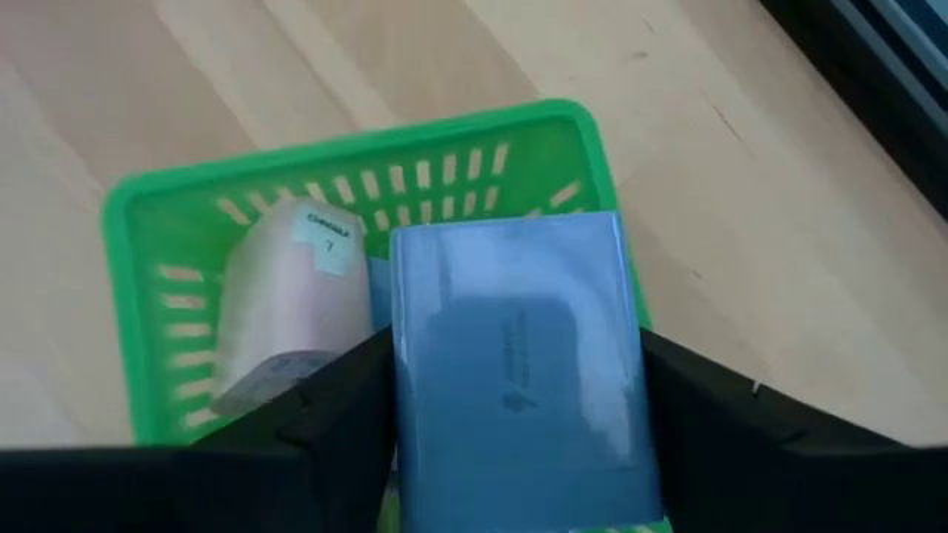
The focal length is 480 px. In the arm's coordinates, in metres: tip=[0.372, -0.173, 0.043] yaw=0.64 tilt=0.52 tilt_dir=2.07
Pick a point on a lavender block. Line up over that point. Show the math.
Lavender block: pixel (519, 369)
Where the gripper would land: (518, 345)
Error right in the picture ≈ -0.004 m
Error up in the picture ≈ -0.004 m
Picture right, in the arm's axes = (cos(yaw), sin(yaw)) = (cos(0.64), sin(0.64)) = (0.802, 0.597)
Picture up, in the arm's axes = (-sin(yaw), cos(yaw)) = (-0.597, 0.802)
Move = error right × picture right + error up × picture up = -0.004 × (0.802, 0.597) + (-0.004) × (-0.597, 0.802) = (-0.001, -0.006) m
Target = tip + move = (0.372, -0.173) + (-0.001, -0.006) = (0.371, -0.179) m
Length of the move = √((-0.001)² + (-0.006)²) = 0.006 m
Lined up to begin with (within 0.02 m)? 0.006 < 0.02, so yes
